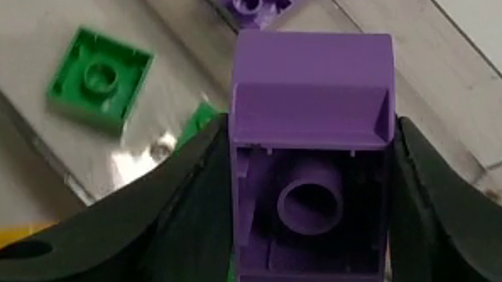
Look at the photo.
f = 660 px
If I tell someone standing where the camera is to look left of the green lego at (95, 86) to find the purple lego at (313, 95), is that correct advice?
no
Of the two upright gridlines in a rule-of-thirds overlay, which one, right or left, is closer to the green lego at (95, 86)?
left
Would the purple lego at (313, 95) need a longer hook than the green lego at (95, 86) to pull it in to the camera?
no
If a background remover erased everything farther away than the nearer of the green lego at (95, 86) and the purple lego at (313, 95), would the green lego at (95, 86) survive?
no
